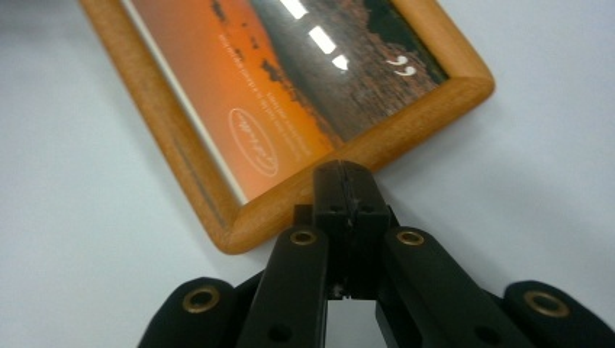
Depth of point (139, 76) from the viewer? (Unit: m) No need to be exact. Digits only.
0.12
Depth of point (250, 187) from the viewer? (Unit: m) No need to be exact. Digits only.
0.11
Depth of point (540, 32) from the viewer? (Unit: m) No need to be exact. Digits only.
0.15
Depth of point (506, 334) from the viewer? (Unit: m) No need to be exact. Digits only.
0.05
